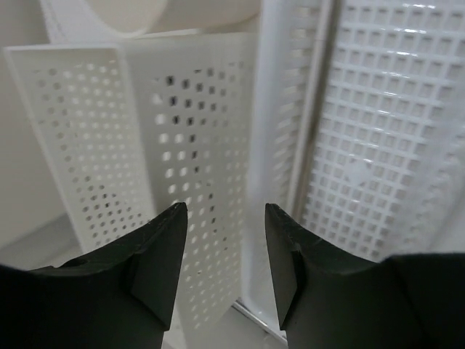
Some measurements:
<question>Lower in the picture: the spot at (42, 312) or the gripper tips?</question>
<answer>The spot at (42, 312)</answer>
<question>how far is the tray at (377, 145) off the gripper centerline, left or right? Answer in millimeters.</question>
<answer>Right by 85 mm</answer>
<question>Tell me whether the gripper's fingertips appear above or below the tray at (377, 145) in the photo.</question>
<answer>Below</answer>
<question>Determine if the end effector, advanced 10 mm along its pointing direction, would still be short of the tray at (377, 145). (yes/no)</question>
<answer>Yes</answer>
